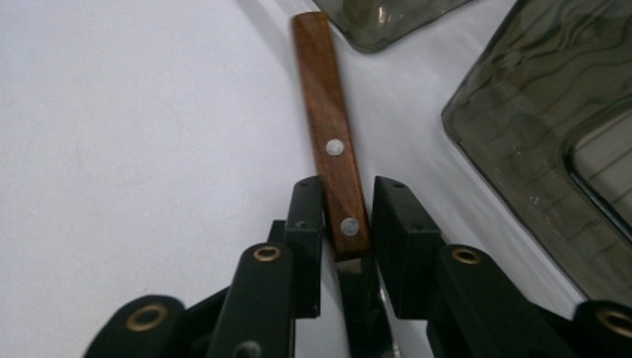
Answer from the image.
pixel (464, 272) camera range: 6.1 cm
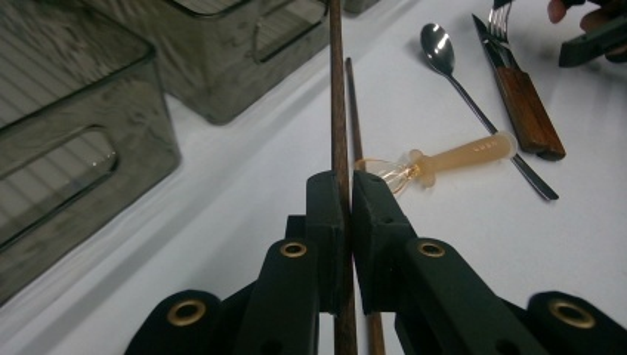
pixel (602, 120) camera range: 28.3 cm
